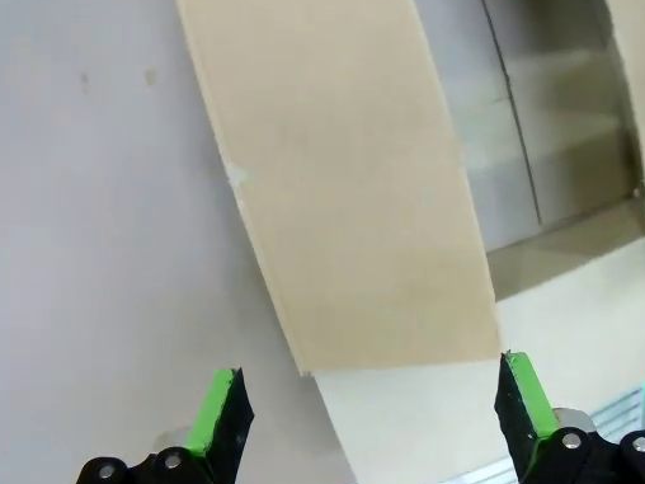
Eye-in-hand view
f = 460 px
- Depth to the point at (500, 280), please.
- ~316mm
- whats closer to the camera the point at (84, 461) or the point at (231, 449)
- the point at (231, 449)
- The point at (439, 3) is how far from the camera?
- ~338mm
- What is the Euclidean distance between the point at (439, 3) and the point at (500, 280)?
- ~228mm
